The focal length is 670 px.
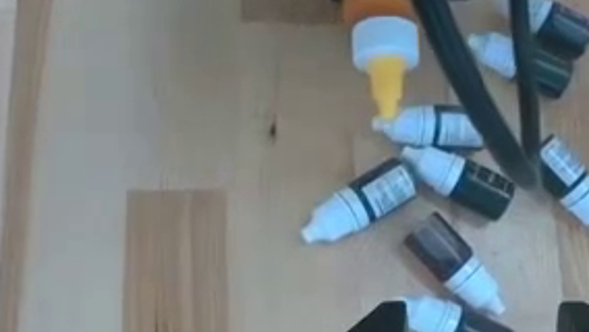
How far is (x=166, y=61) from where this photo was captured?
0.293 metres

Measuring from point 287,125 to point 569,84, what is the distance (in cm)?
12.4

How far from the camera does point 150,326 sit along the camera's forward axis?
0.262 m

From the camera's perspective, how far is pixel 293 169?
28.2 cm

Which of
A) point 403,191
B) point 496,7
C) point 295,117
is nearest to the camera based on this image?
point 403,191

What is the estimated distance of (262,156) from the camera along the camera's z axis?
28.3 centimetres

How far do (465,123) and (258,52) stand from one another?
9.3cm

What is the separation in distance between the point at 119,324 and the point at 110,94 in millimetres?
91

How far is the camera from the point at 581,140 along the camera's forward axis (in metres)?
0.293

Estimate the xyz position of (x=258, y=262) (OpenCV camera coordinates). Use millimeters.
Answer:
(-13, 38, 270)

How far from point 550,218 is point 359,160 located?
0.088 metres

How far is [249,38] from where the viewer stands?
299 millimetres

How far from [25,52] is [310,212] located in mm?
128

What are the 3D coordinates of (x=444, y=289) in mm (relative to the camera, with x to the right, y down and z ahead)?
(62, 51, 269)

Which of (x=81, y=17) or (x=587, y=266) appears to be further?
(x=81, y=17)

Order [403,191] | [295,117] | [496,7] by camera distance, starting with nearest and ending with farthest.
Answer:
[403,191]
[295,117]
[496,7]

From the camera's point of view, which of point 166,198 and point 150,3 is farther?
point 150,3

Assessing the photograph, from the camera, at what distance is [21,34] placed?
293mm

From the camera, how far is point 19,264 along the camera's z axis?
26.7cm

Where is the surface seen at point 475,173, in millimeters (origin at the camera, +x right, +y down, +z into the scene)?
(74, 3, 267)

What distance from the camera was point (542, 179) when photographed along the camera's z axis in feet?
0.908

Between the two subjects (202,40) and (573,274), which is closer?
(573,274)
